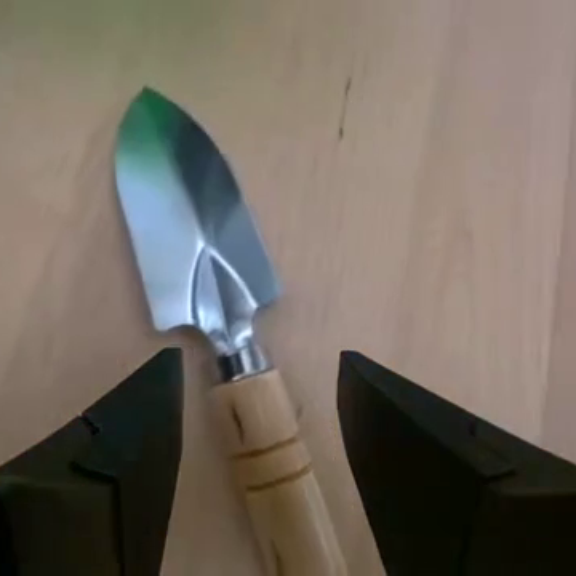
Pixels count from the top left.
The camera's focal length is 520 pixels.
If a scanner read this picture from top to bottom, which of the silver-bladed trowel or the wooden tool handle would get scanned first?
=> the silver-bladed trowel
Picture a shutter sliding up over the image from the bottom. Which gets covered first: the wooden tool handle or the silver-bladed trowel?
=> the wooden tool handle
